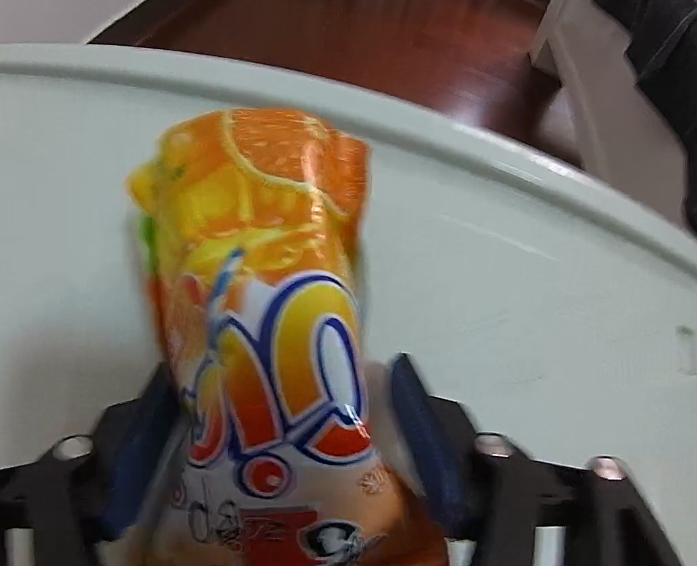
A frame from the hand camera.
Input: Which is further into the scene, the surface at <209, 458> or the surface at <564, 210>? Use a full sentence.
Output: Between the surface at <209, 458> and the surface at <564, 210>, the greater distance from the camera belongs to the surface at <564, 210>.
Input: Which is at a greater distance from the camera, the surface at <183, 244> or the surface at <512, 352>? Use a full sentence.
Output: Of the surface at <183, 244> and the surface at <512, 352>, the camera is farther from the surface at <512, 352>.
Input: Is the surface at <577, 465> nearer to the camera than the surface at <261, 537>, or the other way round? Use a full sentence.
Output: Of the surface at <261, 537> and the surface at <577, 465>, nearest the camera position is the surface at <261, 537>.
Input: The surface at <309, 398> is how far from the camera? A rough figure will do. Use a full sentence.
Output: In this image, the depth of the surface at <309, 398> is roughly 3 inches.
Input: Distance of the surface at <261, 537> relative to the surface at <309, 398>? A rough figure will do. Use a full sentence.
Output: A string stretched from the surface at <309, 398> to the surface at <261, 537> would measure 1 inch.
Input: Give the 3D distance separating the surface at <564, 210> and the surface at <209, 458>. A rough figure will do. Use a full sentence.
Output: From the surface at <564, 210> to the surface at <209, 458> it is 7 inches.
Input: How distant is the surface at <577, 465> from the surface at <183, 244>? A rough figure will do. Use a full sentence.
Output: A string stretched from the surface at <183, 244> to the surface at <577, 465> would measure 6 inches.
